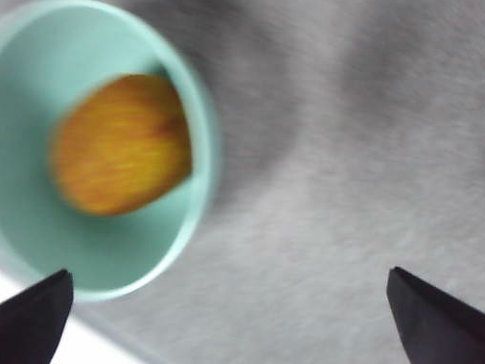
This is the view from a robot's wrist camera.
For the fingertips to be even with the bowl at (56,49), the arm must advance 103 millimetres.
To be in line with the bowl, the fingertips should slide 80 millimetres left.
